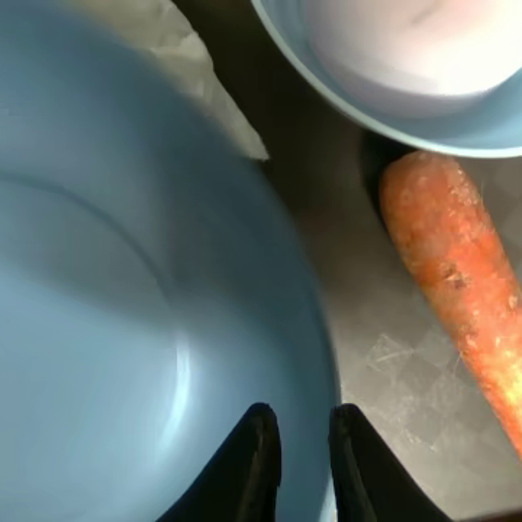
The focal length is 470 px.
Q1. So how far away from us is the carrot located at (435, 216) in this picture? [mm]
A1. 132

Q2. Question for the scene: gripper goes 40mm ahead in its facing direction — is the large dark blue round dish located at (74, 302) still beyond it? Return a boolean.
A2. true

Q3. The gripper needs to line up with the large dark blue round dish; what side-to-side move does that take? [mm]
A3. left: 70

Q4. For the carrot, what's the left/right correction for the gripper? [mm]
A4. right: 39

